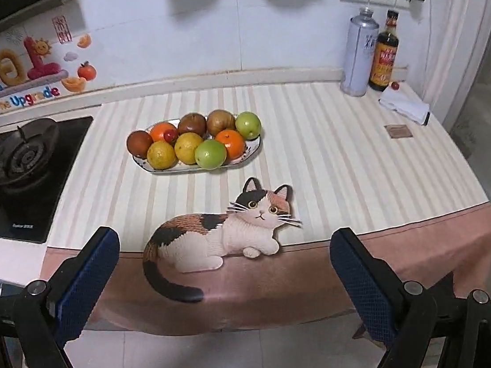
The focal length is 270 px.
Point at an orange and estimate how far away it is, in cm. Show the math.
Location: (233, 141)
Endpoints: (224, 130), (240, 155)
Size in pixels = √((240 - 224)² + (155 - 130)²) = 30 px
Physical size ≈ 6.1 cm
Distance = focal length × physical size / size in pixels = 270 × 6.1 / 30 = 54.9 cm
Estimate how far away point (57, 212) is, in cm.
50.7
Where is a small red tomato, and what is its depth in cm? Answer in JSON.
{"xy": [86, 69], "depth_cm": 69.3}
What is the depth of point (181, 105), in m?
0.72
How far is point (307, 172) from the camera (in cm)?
53.2
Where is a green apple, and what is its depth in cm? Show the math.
Location: (248, 125)
Endpoints: (238, 114), (259, 135)
Size in pixels = √((259 - 238)² + (135 - 114)²) = 30 px
Physical size ≈ 5.9 cm
Distance = focal length × physical size / size in pixels = 270 × 5.9 / 30 = 53.1 cm
